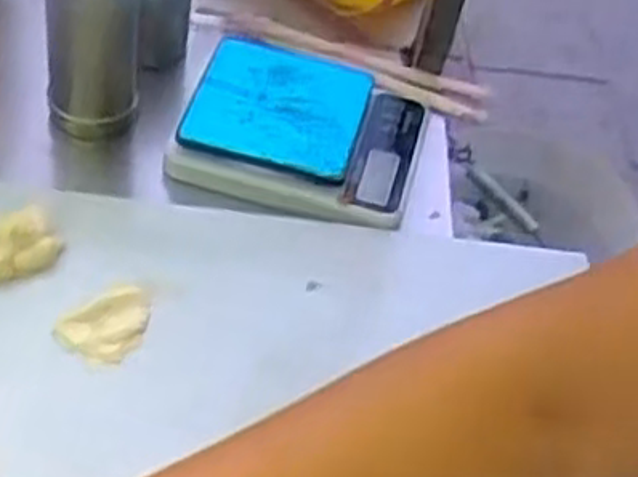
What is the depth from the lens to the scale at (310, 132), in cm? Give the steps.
Opposite edges: (184, 106), (414, 166)
True size across the view: about 17.2 cm
Size in the image = sqrt((414 - 184)^2 + (166 - 106)^2) = 238 px
Focal length: about 1030 px
Depth = focal length * true size / size in the image = 1030 * 17.2 / 238 = 74.4 cm
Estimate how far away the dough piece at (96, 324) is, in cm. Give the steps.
Opposite edges: (58, 342), (150, 294)
True size across the view: about 6.2 cm
Size in the image = sqrt((150 - 58)^2 + (342 - 294)^2) = 104 px
Depth = focal length * true size / size in the image = 1030 * 6.2 / 104 = 61.4 cm
